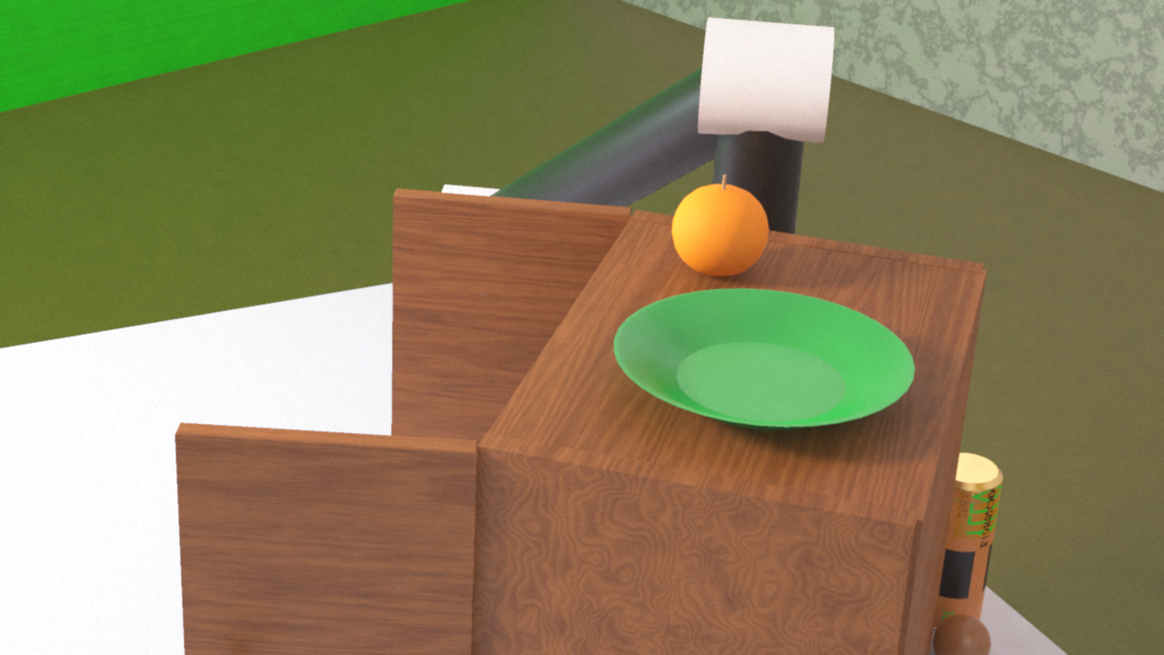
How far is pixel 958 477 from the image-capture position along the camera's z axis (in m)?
1.55

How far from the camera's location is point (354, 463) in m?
1.20

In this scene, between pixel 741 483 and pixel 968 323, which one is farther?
pixel 968 323

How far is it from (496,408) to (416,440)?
392 millimetres

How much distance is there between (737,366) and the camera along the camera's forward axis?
4.243ft

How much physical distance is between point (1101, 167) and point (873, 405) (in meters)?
3.40

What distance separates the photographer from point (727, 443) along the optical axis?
1.21 m

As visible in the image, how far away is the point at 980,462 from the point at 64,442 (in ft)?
2.56

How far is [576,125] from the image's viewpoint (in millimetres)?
4552

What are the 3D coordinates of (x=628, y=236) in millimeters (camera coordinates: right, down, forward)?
(33, -65, 1474)

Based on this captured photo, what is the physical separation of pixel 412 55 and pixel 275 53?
321 millimetres

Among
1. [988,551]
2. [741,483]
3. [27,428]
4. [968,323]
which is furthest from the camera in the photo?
[27,428]

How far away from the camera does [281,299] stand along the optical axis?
3709mm

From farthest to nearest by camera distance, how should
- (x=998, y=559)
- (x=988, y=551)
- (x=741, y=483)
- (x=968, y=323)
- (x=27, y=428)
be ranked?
(x=998, y=559), (x=27, y=428), (x=988, y=551), (x=968, y=323), (x=741, y=483)

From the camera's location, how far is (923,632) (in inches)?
55.47

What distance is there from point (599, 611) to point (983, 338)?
258.6 centimetres

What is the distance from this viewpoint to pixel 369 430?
1843 mm

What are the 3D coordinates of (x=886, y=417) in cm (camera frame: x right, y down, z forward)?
(18.3, 5.4, 125.2)

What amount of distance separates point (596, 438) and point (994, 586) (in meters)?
1.89

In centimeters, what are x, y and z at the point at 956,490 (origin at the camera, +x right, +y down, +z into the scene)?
(27.8, 12.1, 154.7)

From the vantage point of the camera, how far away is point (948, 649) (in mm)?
1540

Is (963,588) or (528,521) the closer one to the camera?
(528,521)

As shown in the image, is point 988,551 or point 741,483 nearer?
point 741,483
